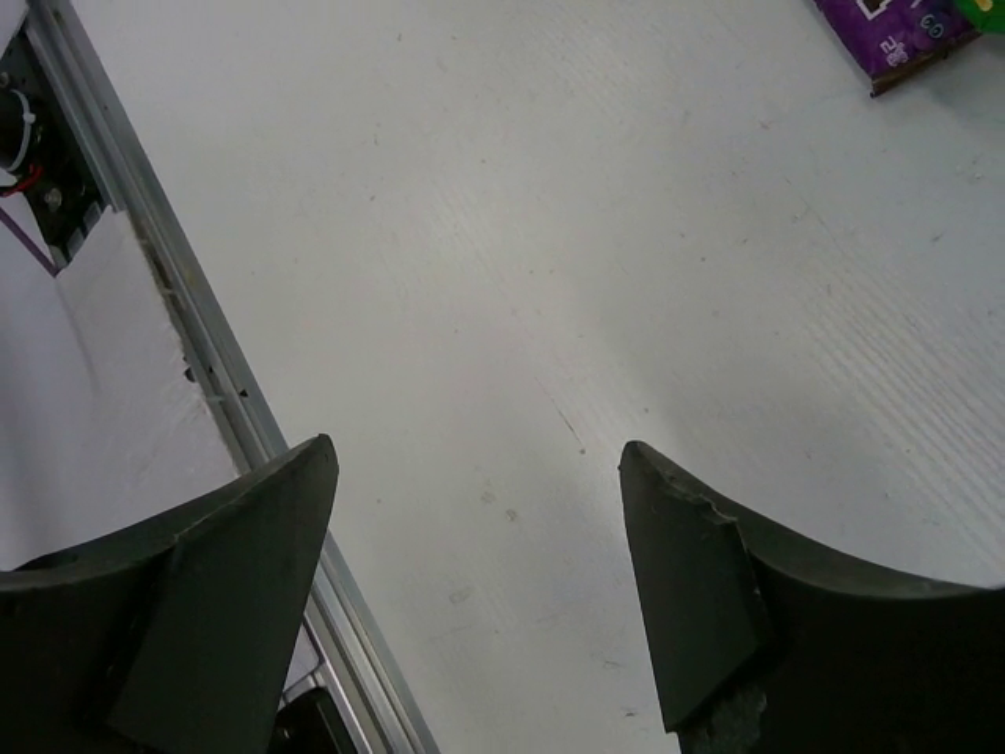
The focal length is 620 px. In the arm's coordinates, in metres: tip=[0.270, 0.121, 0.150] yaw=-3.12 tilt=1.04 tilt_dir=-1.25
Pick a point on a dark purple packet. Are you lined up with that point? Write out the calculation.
Dark purple packet: at (895, 38)
Spot straight below the gripper: (629, 446)
Gap right in the picture ≈ 0.104 m
Gap up in the picture ≈ 0.145 m
Picture right, in the arm's axes = (cos(yaw), sin(yaw)) = (cos(-3.12), sin(-3.12)) = (-1.000, -0.022)
Picture up, in the arm's axes = (-sin(yaw), cos(yaw)) = (0.022, -1.000)
Move = gap right * picture right + gap up * picture up = 0.104 * (-1.000, -0.022) + 0.145 * (0.022, -1.000) = (-0.101, -0.147) m
Target = tip + move = (0.270, 0.121) + (-0.101, -0.147) = (0.169, -0.026) m
Distance to move = sqrt((-0.101)^2 + (-0.147)^2) = 0.178 m
Lined up (within 0.02 m)? 0.178 >= 0.02, so no
